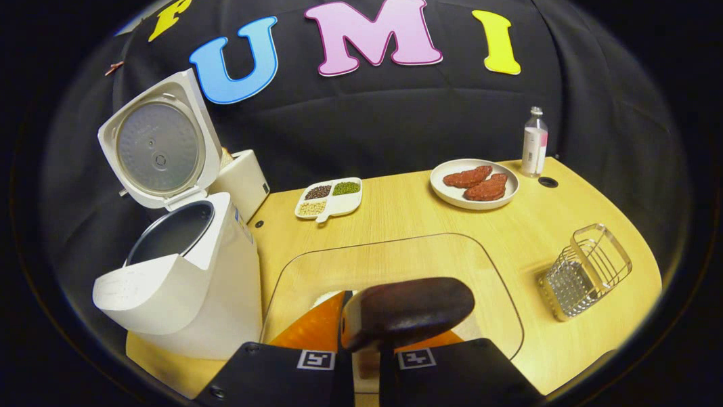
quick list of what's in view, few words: Rice cooker, divided dish, plate, bottle, wire basket, clear board, wall letters
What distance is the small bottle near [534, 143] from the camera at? 377 millimetres.
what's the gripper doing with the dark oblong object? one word Holding
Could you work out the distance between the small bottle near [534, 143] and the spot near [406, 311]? 546 millimetres.
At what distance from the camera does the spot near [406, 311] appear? 60 millimetres.
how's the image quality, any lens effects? Scene is bright and mostly clear, with strong fisheye distortion and dark corners.
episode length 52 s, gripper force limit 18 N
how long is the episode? The episode is 52 s long.
